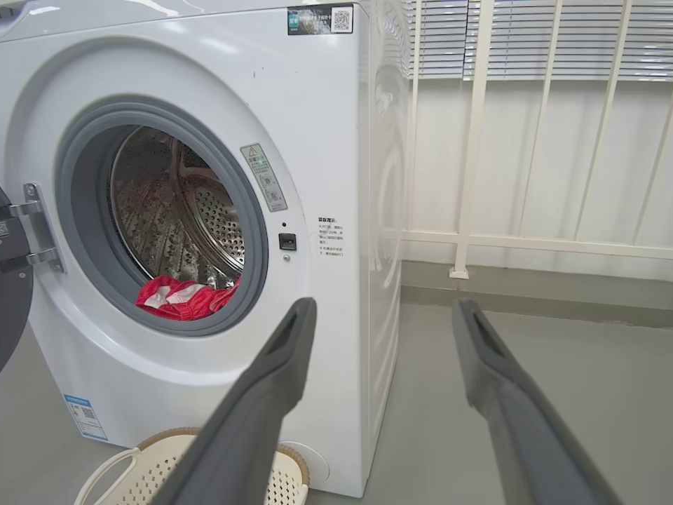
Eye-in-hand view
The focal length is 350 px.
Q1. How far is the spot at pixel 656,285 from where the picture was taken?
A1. The range from the camera to the spot at pixel 656,285 is 108.0 centimeters.

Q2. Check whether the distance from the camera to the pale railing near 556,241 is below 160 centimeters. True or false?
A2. True

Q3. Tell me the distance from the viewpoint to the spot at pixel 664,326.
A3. The distance between the lens and the spot at pixel 664,326 is 95.4 centimeters.

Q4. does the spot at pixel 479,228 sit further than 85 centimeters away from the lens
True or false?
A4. True

